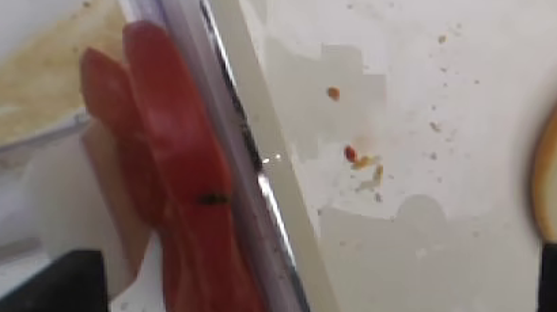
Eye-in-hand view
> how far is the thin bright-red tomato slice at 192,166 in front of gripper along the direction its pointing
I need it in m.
0.040 m
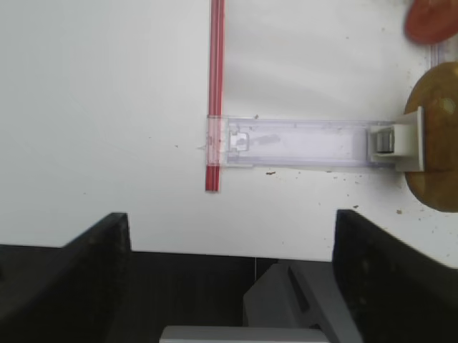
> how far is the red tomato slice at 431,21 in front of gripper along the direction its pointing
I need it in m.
0.162 m
